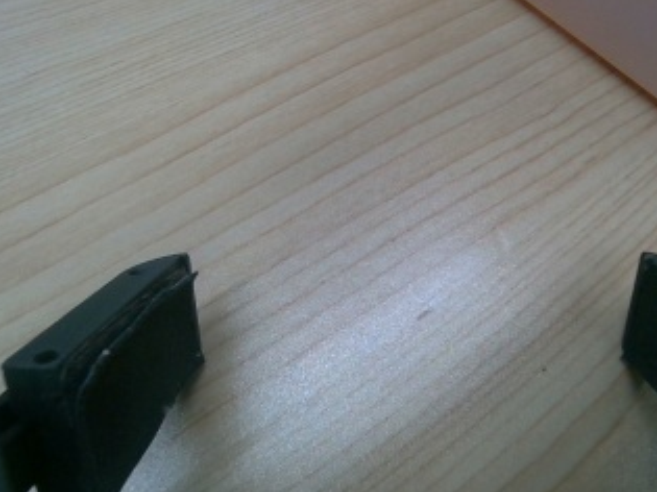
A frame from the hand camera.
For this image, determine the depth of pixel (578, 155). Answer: 4.6 in
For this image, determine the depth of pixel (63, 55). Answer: 5.8 in
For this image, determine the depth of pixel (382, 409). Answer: 3.7 in
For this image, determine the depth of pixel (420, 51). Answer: 5.4 in
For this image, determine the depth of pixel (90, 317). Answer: 2.6 in
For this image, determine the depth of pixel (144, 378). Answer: 2.8 in
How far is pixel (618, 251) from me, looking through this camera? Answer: 4.2 in
